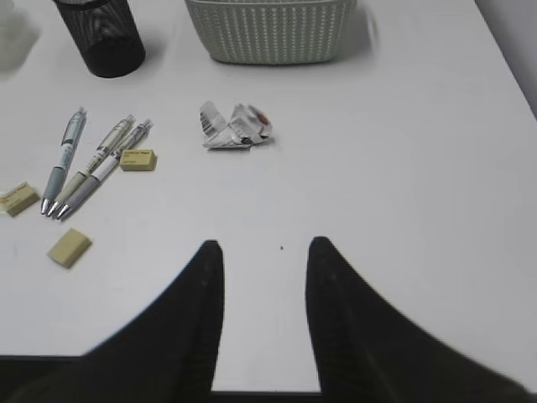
When the eraser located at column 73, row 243 is dragged toward the photo's centre, which side of it trails, right or left?
Answer:
left
If the left half of the photo were blacked out, could you still see the eraser?
Answer:
no
